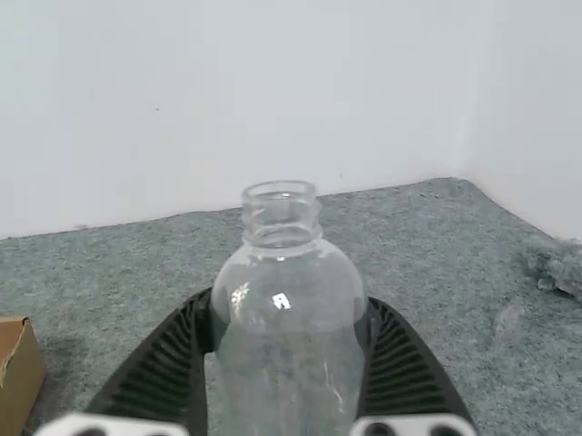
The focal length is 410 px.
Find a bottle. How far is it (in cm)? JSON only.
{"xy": [289, 302], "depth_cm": 10.9}
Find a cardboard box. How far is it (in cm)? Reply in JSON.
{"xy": [23, 370], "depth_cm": 26.1}
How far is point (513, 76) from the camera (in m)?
0.546
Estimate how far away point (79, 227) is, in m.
0.483
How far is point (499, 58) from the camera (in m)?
0.560
